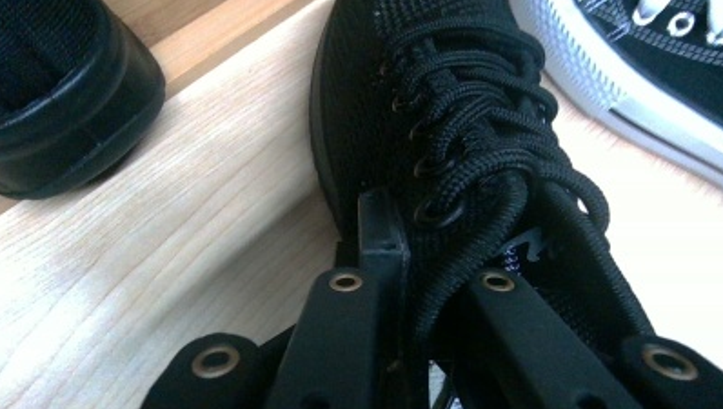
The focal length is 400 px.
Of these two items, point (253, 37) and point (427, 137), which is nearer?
point (427, 137)

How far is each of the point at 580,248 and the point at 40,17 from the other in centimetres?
16.2

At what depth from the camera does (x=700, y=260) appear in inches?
7.65

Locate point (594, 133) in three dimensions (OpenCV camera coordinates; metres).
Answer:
(0.124, -0.038, 0.209)

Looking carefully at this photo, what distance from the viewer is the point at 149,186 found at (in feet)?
0.575

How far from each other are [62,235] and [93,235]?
0.040 ft

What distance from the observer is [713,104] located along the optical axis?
0.596ft

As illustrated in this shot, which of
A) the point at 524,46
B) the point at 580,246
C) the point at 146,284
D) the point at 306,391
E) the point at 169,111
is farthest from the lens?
the point at 169,111

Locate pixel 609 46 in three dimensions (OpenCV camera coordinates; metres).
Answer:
(0.117, -0.075, 0.186)

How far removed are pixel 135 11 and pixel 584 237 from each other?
8.62 inches

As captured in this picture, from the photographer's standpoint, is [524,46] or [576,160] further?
[576,160]

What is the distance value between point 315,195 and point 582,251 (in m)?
0.121

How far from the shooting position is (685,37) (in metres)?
0.178

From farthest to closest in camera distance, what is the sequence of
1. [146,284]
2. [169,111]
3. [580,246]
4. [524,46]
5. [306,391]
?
[169,111]
[146,284]
[524,46]
[580,246]
[306,391]

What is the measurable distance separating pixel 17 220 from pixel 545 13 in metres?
0.257

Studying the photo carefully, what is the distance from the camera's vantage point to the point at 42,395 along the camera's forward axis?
0.149 m

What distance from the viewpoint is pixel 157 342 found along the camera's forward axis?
0.158m

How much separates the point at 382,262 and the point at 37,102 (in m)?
0.122

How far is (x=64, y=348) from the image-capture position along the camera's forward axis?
6.05 inches

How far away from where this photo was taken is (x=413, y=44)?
0.121m

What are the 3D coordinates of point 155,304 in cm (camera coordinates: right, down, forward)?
(-8.5, 4.1, 16.2)

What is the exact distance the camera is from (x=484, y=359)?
2.59 inches

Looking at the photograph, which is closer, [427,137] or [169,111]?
[427,137]
